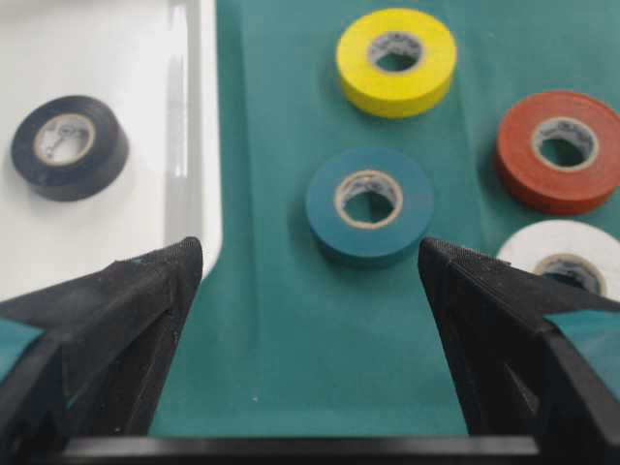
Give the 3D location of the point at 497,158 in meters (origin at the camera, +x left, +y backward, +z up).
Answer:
(-0.113, -0.355, 0.040)

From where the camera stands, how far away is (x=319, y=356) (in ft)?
1.06

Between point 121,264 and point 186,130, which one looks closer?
point 121,264

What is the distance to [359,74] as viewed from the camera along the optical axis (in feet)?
1.26

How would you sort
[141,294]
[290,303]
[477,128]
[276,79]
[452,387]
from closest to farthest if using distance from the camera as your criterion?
1. [141,294]
2. [452,387]
3. [290,303]
4. [477,128]
5. [276,79]

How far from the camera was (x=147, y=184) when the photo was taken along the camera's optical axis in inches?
14.98

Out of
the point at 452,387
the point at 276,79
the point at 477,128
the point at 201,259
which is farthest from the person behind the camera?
the point at 276,79

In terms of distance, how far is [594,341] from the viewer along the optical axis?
92mm

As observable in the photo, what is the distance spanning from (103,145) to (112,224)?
4.8 cm

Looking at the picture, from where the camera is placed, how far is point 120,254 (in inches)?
14.19

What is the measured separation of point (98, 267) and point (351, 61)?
7.84 inches

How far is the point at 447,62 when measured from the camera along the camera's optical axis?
0.38m

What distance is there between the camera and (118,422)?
124mm

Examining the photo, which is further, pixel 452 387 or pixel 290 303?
pixel 290 303

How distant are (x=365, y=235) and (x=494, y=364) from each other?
204mm

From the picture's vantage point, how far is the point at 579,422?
0.286 ft

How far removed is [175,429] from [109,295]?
0.22 meters

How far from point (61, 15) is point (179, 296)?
38.2 cm

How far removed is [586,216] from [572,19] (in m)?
0.15

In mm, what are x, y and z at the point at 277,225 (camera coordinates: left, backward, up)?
(14, -361, 1)

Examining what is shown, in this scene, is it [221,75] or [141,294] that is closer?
[141,294]

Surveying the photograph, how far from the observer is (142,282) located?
123 millimetres

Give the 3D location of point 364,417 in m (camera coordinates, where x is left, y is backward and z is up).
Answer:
(-0.032, -0.309, -0.095)
